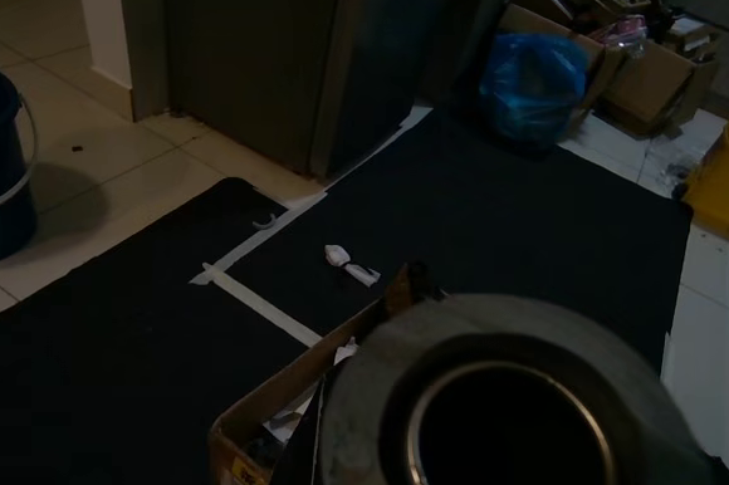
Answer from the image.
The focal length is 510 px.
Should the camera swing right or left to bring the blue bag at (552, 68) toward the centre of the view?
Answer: right
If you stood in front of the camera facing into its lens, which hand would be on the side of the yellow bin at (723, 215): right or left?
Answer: left
